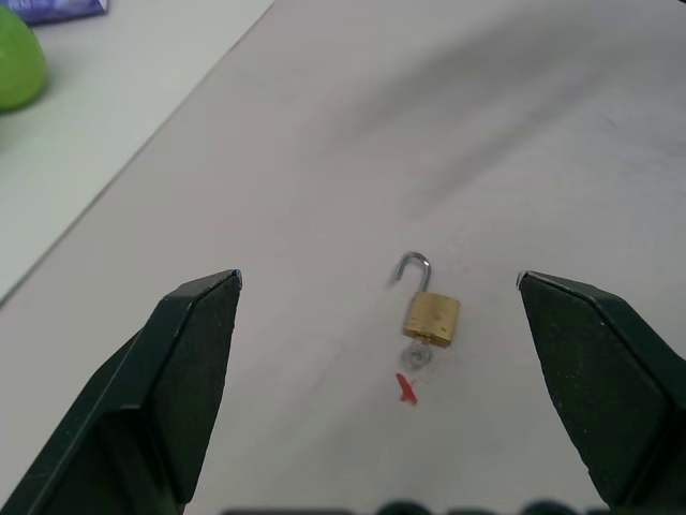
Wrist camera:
At which pixel can you see the red tag, and how far away, in cm? Don't guess: give "None" if it isn't shown.
(406, 390), 18.3 cm

